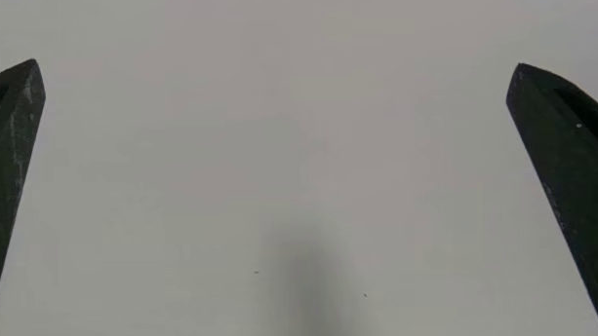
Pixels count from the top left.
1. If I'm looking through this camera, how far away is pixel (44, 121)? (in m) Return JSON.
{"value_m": 0.244}
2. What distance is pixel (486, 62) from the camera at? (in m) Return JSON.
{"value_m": 0.260}
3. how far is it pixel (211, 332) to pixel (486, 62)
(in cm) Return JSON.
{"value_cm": 15.3}
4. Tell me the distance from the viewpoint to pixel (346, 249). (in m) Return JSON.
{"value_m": 0.207}
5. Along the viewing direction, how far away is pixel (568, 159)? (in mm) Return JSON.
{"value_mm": 108}
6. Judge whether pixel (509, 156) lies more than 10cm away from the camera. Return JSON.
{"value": true}
